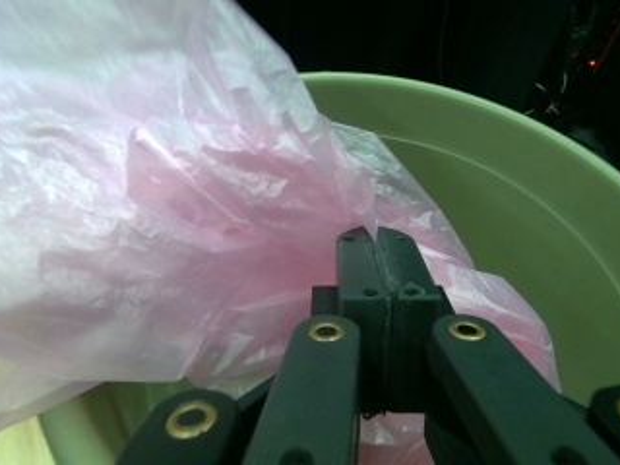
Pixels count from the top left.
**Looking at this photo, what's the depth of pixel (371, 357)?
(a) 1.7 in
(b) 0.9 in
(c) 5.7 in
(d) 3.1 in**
d

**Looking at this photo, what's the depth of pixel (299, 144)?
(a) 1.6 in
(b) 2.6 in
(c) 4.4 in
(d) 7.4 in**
c

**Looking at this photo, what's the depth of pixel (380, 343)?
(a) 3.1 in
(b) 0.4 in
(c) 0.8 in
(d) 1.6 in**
a

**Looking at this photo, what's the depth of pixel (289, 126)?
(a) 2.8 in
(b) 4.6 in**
b

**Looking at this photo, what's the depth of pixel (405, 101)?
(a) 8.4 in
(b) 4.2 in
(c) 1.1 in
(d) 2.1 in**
a

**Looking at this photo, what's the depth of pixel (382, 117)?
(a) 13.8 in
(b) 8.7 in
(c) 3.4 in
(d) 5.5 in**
b

